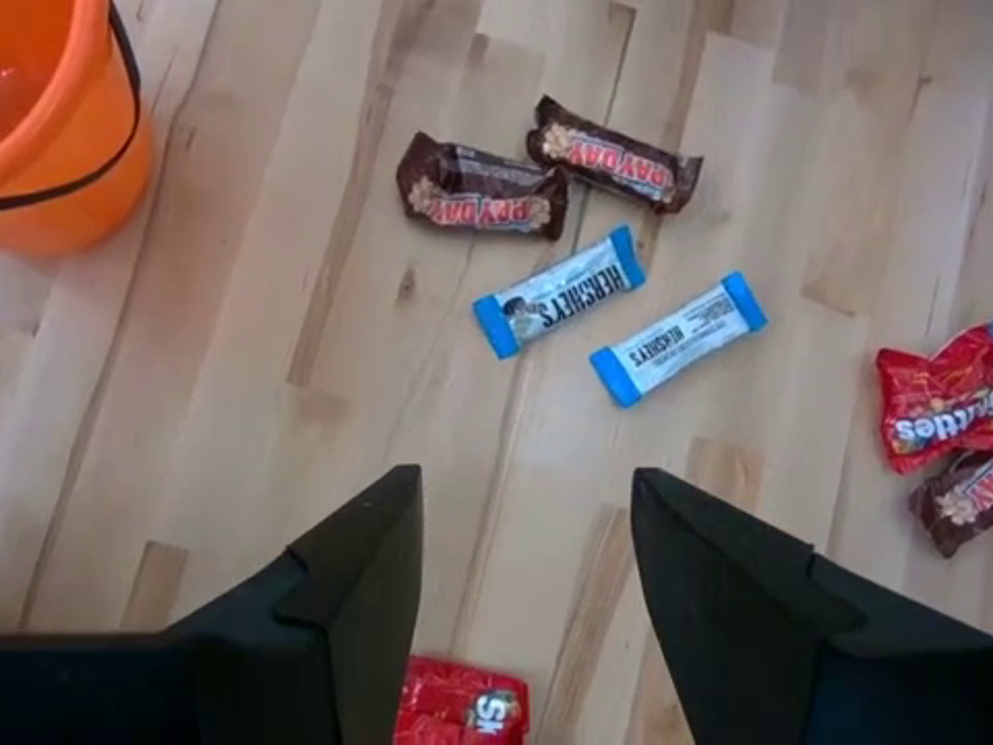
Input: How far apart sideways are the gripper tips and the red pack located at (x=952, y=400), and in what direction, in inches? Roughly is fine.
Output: 10 right
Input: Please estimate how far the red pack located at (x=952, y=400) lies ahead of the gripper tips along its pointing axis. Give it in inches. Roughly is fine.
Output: 9
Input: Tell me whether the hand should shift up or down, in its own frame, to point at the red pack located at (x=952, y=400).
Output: down
